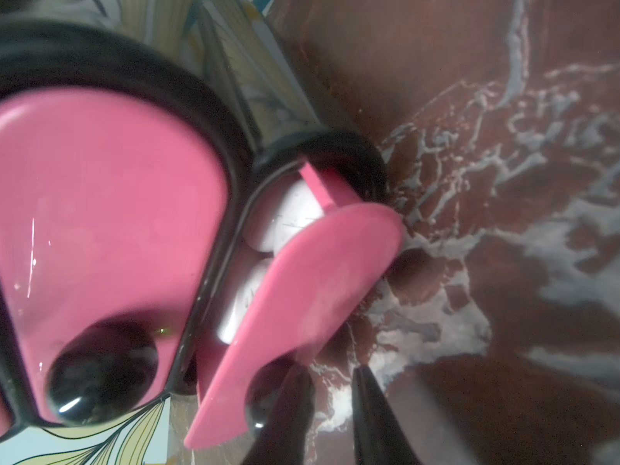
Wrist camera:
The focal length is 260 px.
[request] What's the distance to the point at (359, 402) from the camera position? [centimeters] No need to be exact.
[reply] approx. 8 cm
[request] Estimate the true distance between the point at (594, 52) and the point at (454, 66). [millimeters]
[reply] approx. 40 mm
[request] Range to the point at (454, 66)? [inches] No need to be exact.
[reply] approx. 4 in
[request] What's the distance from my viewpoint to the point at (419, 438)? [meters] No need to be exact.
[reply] approx. 0.09 m
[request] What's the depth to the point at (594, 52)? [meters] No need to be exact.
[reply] approx. 0.06 m
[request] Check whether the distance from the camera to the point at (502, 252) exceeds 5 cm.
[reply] yes
